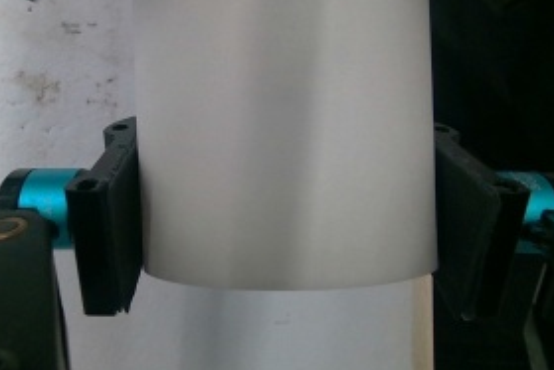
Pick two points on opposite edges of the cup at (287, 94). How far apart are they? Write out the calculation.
Real span ≈ 4.8 cm
Edges: (138, 100), (431, 90)
Span in the image = √((431 - 138)² + (100 - 90)²) = 293 px
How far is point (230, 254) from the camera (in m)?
0.060
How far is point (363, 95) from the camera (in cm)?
6.1
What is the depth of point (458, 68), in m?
0.334
